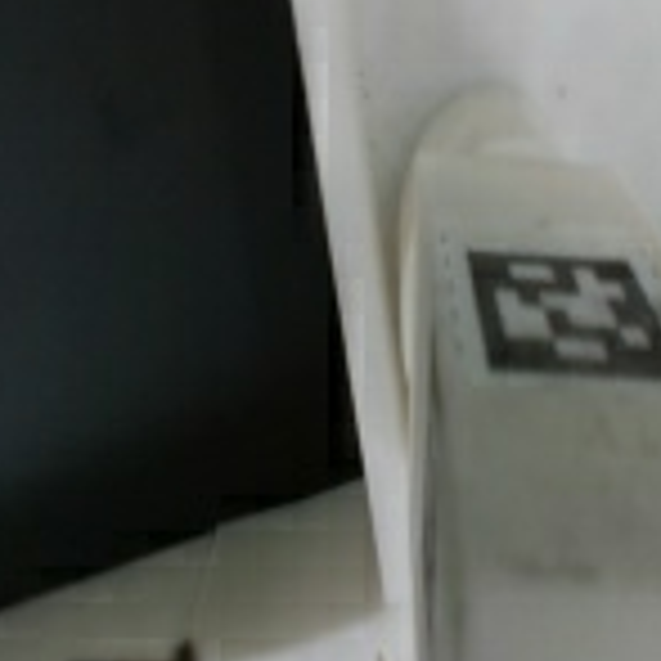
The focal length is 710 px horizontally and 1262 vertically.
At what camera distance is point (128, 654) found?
0.464 feet

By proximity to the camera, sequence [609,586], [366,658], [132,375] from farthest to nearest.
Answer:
[132,375] → [366,658] → [609,586]

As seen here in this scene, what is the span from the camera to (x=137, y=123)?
0.448 feet

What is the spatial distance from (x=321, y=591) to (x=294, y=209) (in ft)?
0.135

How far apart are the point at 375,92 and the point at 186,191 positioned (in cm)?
3.8

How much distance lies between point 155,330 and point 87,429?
1.9 cm

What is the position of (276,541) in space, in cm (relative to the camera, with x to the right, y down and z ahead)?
(-1.1, 2.4, 14.7)

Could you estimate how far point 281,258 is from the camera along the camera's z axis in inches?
5.52

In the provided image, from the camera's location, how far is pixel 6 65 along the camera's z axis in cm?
13.6

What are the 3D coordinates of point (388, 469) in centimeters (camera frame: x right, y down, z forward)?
(1.0, 1.3, 11.8)

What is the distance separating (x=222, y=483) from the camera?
15.2cm

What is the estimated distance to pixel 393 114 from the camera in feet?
0.427

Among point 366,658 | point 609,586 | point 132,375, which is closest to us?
point 609,586

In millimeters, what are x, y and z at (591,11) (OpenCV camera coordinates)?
(47, -32, 124)

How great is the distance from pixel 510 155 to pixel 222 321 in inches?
2.37

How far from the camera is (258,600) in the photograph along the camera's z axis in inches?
5.45

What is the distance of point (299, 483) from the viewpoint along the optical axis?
0.494 ft

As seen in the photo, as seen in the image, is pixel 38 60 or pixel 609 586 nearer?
pixel 609 586

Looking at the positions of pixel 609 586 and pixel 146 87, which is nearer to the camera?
pixel 609 586

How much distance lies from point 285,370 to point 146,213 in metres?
0.031

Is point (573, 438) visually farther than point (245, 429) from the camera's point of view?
No

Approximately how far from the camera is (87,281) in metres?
0.144
